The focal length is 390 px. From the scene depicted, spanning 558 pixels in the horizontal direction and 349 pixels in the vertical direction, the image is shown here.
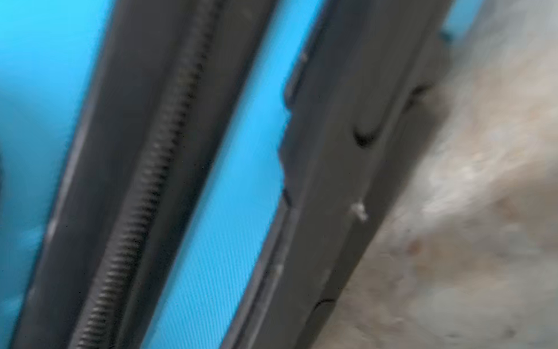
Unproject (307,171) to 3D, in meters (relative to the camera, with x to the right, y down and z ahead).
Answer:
(0.005, 0.000, 0.086)

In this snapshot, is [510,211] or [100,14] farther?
[510,211]

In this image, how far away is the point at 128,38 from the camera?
64 millimetres

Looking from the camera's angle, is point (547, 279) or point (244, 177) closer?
point (244, 177)

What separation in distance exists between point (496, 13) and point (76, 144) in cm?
14.5

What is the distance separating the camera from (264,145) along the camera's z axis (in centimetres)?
8.9

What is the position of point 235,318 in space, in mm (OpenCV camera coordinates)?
(-11, 35, 99)

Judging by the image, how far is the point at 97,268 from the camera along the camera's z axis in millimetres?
69

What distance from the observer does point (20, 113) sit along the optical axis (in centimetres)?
5.7

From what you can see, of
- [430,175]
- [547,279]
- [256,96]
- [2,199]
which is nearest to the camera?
[2,199]

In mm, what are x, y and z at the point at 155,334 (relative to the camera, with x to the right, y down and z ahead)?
(-29, 36, 86)

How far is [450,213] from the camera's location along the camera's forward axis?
0.15 m

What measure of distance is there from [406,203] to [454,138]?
0.078 feet

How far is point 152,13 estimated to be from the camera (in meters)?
0.07

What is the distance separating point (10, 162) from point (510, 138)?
0.14 meters

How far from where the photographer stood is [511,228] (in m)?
0.14

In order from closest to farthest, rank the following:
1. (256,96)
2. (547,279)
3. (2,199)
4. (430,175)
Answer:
(2,199) < (256,96) < (547,279) < (430,175)

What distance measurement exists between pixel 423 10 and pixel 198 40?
4.4 centimetres

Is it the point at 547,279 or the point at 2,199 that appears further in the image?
the point at 547,279

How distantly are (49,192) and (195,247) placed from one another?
3.5 centimetres

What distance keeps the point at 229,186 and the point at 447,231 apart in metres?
0.09

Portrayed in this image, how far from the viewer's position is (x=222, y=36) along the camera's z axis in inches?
2.93

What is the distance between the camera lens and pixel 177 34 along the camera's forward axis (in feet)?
0.22
